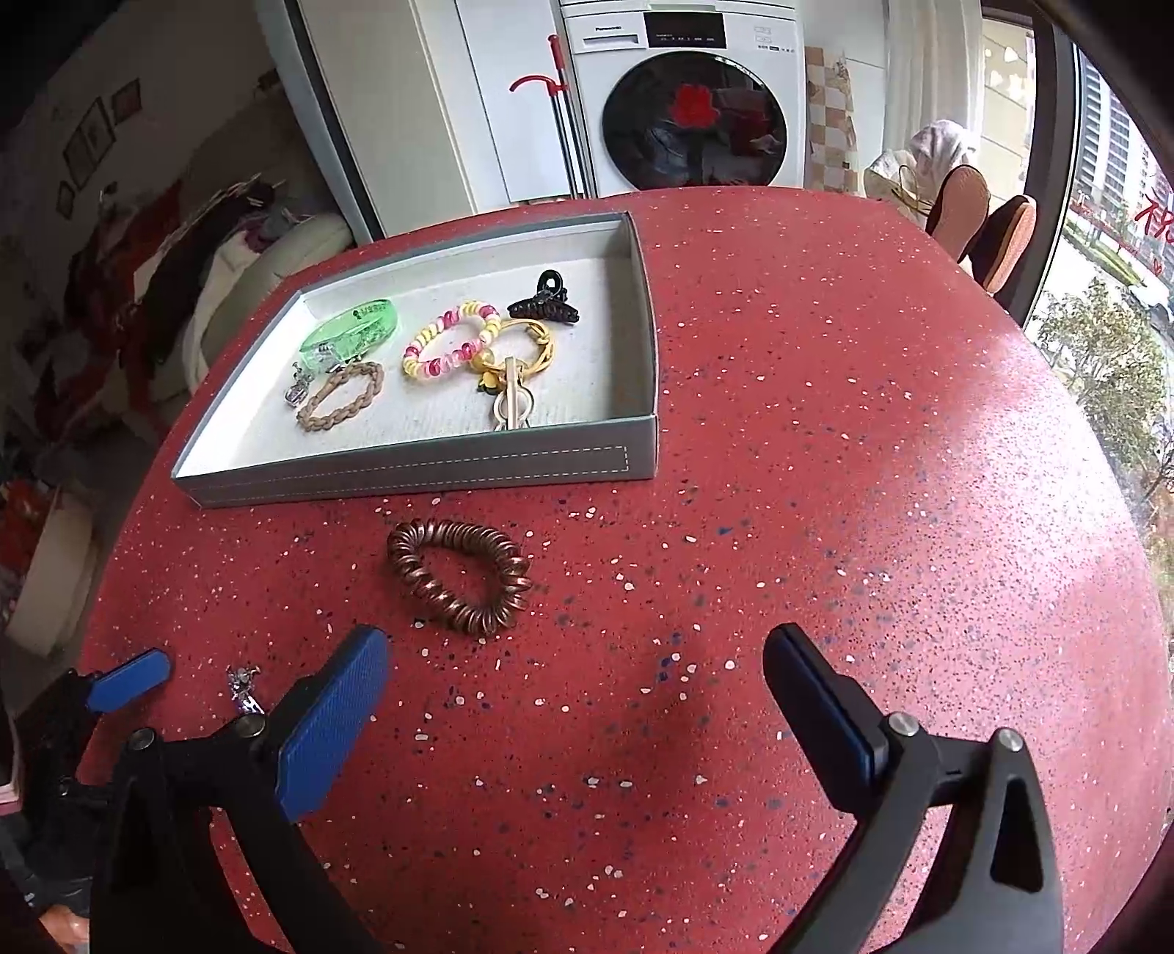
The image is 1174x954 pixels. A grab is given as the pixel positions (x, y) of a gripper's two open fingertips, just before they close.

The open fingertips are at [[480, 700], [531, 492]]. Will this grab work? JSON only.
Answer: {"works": false, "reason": "blocked"}

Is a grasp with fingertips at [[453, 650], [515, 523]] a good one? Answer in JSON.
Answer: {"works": true}

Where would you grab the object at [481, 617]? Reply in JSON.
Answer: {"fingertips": [[375, 599], [567, 540]]}

